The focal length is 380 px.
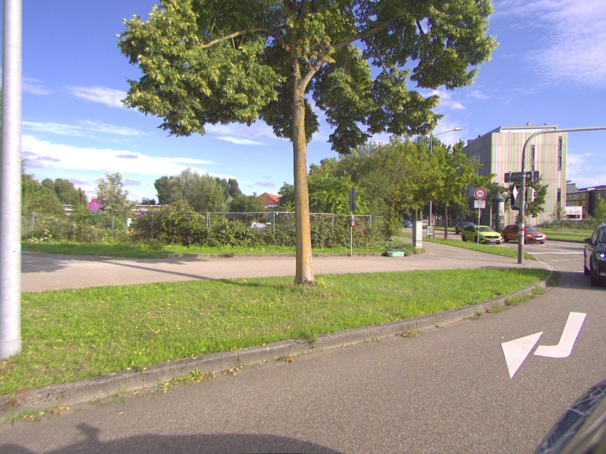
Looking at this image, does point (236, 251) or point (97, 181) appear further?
point (97, 181)

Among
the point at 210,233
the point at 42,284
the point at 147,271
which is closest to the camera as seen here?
the point at 42,284

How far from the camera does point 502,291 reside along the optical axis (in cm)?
839

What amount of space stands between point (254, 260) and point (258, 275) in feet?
10.1

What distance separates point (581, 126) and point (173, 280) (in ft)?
55.9

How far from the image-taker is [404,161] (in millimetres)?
28453

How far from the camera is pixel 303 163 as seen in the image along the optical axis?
7596 millimetres

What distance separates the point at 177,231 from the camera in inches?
778

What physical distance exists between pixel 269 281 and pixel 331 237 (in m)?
12.3

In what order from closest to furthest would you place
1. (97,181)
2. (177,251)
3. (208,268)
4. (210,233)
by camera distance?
(208,268)
(177,251)
(210,233)
(97,181)

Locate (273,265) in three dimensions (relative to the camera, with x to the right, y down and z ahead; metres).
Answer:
(-0.93, 1.14, 11.76)

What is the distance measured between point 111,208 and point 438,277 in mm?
72116

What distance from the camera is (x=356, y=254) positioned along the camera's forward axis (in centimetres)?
1621

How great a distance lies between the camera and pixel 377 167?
2966 centimetres

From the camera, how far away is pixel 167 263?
1111 cm

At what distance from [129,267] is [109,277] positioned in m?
1.70

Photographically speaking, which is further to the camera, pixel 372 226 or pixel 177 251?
pixel 372 226

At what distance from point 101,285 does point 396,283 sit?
21.5 ft

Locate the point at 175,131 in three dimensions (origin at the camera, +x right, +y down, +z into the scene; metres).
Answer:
(-2.15, -1.55, 6.17)

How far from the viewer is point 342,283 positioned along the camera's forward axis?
28.6 feet

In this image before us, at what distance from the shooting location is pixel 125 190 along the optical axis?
234ft

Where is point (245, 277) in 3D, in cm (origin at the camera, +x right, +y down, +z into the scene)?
(-143, 120, 928)
